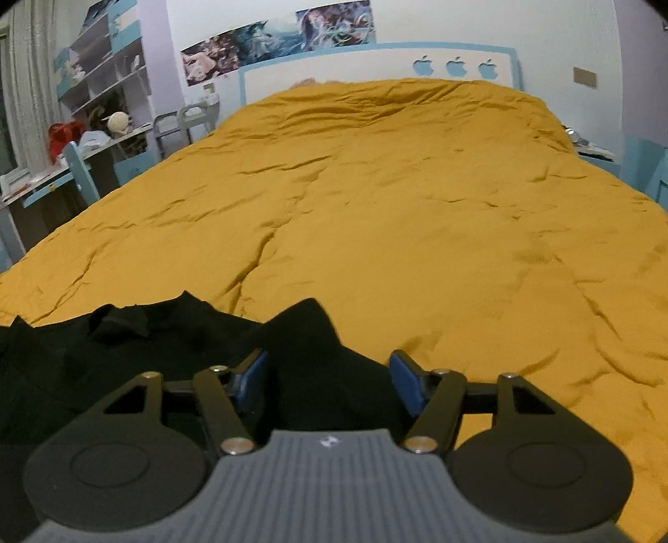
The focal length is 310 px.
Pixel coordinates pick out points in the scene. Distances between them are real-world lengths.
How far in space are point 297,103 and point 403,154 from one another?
75.4cm

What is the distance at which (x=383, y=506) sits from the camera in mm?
44

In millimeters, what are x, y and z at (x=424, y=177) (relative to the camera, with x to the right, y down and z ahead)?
(183, -203, 564)

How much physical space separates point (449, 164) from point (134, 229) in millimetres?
700

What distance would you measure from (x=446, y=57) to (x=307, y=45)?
30.01 inches

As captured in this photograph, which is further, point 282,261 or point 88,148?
point 88,148

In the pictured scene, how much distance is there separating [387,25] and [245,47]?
85.2cm

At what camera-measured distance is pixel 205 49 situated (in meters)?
1.495

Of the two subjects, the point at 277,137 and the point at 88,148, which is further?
the point at 88,148

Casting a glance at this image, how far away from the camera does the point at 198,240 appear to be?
0.449 meters

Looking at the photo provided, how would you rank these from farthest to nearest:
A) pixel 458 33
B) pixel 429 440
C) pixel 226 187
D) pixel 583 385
pixel 458 33
pixel 226 187
pixel 583 385
pixel 429 440

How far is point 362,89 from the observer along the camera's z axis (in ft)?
3.850

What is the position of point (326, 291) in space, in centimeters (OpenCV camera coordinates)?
(-0.3, 0.8, 29.0)

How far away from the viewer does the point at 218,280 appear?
0.332 meters

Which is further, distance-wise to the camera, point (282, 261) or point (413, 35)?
point (413, 35)

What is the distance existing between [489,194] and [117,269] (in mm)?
616

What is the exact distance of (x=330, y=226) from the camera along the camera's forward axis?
421mm

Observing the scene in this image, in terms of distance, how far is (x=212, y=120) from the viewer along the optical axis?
165.5 cm

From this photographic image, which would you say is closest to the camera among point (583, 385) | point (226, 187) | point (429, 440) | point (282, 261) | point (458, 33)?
point (429, 440)

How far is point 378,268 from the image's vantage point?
316mm

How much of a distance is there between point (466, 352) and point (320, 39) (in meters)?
1.809

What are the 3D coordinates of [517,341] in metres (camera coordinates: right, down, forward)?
(0.143, 0.045, 0.204)

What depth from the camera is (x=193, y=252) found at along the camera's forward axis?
0.412 metres
